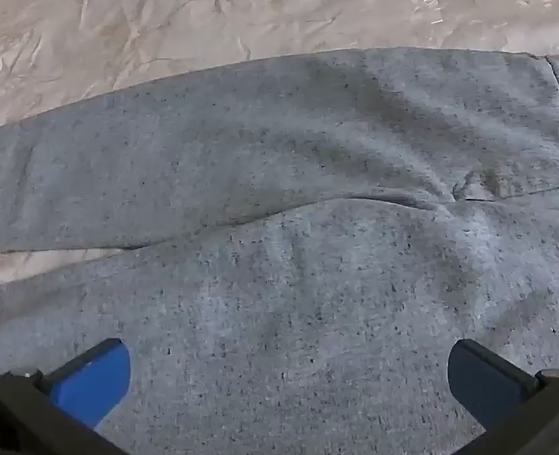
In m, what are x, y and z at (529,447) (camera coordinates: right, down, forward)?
(0.039, 0.034, 0.065)

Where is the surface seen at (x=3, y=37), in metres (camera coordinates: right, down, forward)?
(-0.437, -0.301, 0.653)

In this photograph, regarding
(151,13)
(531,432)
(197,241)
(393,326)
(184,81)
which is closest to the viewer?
(531,432)

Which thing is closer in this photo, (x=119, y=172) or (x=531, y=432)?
(x=531, y=432)

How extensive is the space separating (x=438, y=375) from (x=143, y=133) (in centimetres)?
34.5

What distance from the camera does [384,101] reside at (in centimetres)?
42.8

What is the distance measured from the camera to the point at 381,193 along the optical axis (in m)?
0.376

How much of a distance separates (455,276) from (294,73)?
257 millimetres

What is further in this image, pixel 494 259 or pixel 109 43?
pixel 109 43

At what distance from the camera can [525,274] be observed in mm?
314

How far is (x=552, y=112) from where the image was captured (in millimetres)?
388

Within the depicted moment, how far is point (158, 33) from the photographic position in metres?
0.551

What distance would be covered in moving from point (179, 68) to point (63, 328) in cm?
29.5

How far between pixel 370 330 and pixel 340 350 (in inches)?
0.94

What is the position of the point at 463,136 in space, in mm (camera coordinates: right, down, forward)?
(155, -77, 394)

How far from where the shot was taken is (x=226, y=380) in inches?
12.48

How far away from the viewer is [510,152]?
0.376 metres

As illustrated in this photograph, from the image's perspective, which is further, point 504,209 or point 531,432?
point 504,209

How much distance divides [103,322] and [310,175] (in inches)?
8.00

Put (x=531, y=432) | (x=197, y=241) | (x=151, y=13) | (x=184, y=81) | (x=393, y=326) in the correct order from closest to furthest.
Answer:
(x=531, y=432), (x=393, y=326), (x=197, y=241), (x=184, y=81), (x=151, y=13)

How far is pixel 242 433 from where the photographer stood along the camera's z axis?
0.297 metres

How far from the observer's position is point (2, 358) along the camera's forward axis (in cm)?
36.3

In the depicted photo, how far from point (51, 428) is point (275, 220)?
31.1cm
